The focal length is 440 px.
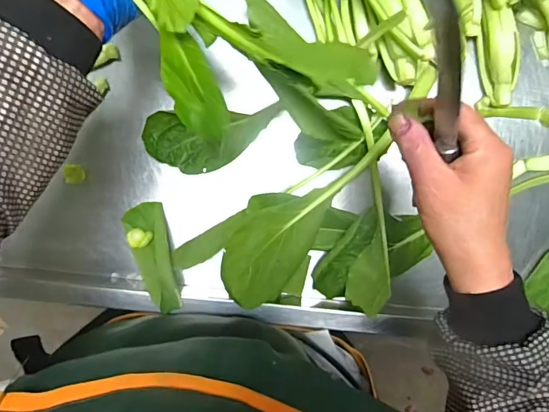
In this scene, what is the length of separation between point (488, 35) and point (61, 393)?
1.621ft

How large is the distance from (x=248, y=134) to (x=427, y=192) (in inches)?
9.10

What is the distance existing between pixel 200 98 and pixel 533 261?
42.1cm

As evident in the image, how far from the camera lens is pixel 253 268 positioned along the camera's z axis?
0.445 metres

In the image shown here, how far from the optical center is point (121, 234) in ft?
1.611

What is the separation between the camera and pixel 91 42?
0.930 feet

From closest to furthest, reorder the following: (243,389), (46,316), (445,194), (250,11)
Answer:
(243,389)
(445,194)
(250,11)
(46,316)

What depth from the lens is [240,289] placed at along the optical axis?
1.418 ft

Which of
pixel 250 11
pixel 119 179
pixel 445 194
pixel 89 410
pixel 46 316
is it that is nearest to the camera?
pixel 89 410

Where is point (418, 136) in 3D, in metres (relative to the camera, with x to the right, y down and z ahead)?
(0.097, -0.047, 0.295)

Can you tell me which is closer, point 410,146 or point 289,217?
point 410,146

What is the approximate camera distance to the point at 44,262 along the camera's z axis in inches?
19.48

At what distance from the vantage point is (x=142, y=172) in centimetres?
48.7

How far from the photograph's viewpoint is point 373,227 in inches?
18.60

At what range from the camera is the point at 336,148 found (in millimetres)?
483

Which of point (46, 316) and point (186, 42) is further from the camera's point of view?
point (46, 316)

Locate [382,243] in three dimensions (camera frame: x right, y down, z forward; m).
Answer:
(0.115, 0.040, 0.466)

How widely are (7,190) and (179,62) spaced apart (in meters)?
0.141

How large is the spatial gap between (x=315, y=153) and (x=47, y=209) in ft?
0.993

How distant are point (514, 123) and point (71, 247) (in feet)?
1.703

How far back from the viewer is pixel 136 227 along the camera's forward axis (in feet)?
1.590

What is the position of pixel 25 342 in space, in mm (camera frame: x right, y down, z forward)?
(-223, 122, 390)

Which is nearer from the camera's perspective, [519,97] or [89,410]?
[89,410]
